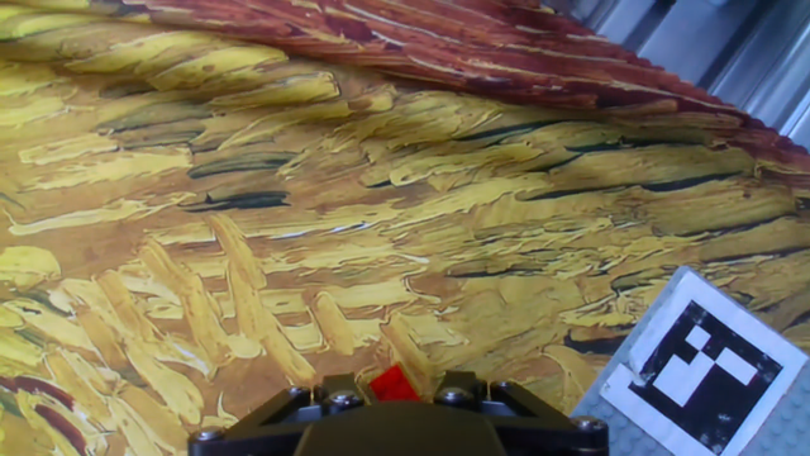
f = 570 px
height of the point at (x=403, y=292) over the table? It's 0.0 in up.
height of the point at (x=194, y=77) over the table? It's 0.7 in up.
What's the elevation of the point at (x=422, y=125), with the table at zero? Its height is 0.8 in.
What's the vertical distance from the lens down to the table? The camera is at 10.8 in.
